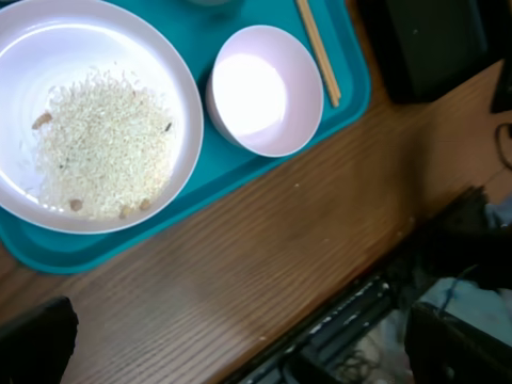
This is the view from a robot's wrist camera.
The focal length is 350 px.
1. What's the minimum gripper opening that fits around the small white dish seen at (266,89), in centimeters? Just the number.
11.8
